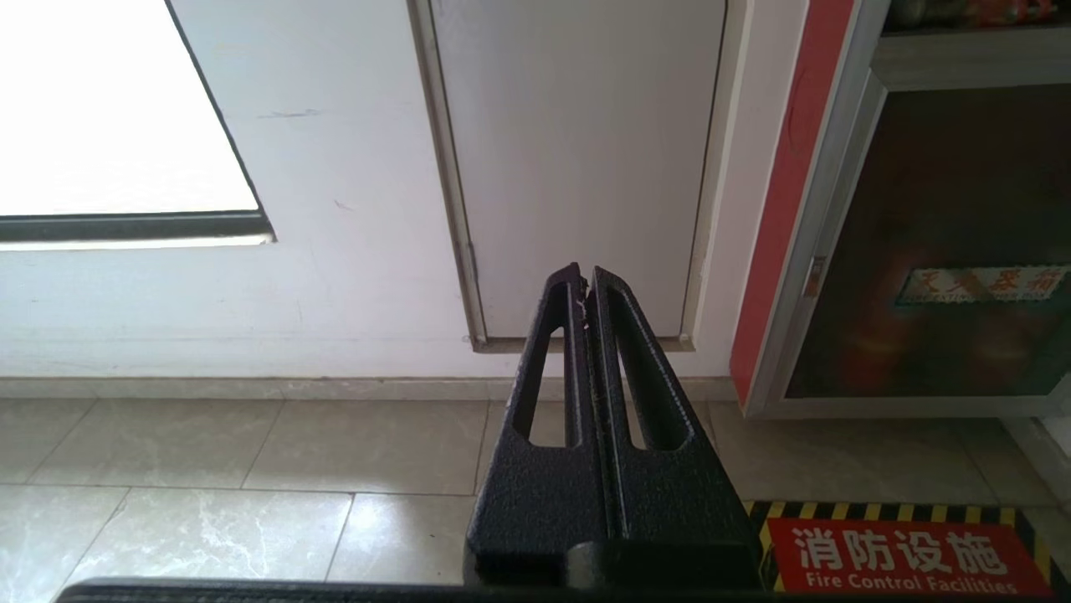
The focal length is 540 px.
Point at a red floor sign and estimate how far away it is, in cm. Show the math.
Location: (842, 555)
Endpoints: (774, 554), (1033, 562)
Apparent span = sqrt((1033 - 774)^2 + (562 - 554)^2) = 259 px
True span ≈ 50.7 cm
Distance = focal length * true span / apparent span = 540 * 50.7 / 259 = 105.7 cm
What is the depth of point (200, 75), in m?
0.99
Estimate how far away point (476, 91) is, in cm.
101.3
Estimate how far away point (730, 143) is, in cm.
101.1
